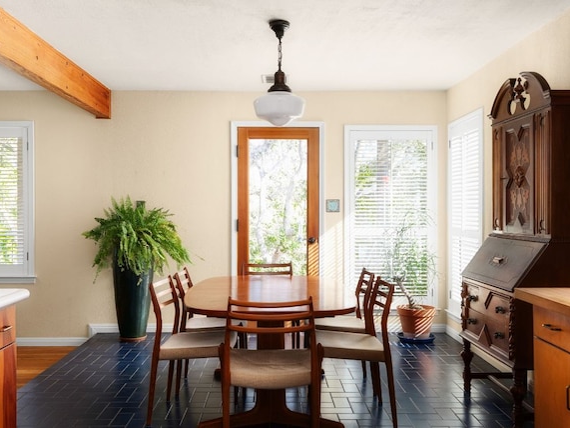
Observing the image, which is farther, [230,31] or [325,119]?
[325,119]

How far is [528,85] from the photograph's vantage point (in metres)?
3.37

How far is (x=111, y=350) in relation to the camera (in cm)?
481

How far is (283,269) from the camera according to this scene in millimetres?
5696

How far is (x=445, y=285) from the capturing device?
5548 mm

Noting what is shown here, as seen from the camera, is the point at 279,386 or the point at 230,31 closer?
the point at 279,386

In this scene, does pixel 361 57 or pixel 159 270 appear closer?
pixel 361 57

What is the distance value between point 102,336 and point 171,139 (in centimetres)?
216

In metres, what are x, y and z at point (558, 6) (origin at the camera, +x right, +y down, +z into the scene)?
(1.73, -1.31, 3.33)

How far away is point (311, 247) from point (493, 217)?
2.16 meters

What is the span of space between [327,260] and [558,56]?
2923 millimetres

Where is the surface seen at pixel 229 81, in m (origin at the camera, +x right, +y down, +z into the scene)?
(-0.55, -1.30, 5.11)

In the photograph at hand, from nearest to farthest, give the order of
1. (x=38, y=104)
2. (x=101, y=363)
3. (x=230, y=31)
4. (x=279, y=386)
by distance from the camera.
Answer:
1. (x=279, y=386)
2. (x=230, y=31)
3. (x=101, y=363)
4. (x=38, y=104)

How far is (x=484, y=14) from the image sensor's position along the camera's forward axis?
11.3 ft

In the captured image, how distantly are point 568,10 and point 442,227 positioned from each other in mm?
2608

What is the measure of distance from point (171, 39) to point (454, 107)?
2.97 metres

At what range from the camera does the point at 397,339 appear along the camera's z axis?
5246 millimetres

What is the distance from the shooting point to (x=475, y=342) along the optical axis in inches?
139

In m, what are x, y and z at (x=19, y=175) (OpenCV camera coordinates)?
(-2.74, -0.40, 5.35)

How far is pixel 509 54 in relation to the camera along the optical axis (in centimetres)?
415

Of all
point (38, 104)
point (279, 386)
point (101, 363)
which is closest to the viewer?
point (279, 386)

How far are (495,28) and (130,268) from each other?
12.1ft

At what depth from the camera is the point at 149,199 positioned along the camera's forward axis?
5.51 m
